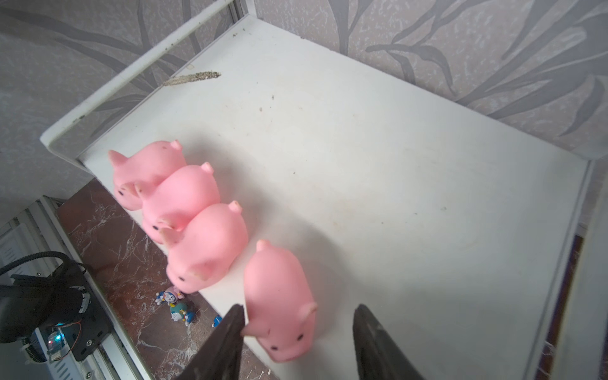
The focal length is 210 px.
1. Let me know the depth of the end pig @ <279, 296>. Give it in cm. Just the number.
9.1
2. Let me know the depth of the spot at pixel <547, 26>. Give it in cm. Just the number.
29.9
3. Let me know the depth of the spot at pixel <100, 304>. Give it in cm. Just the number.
44.7
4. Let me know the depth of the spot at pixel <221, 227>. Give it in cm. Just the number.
10.8
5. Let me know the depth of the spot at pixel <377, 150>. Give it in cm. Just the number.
14.5
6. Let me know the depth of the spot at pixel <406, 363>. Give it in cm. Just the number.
6.2
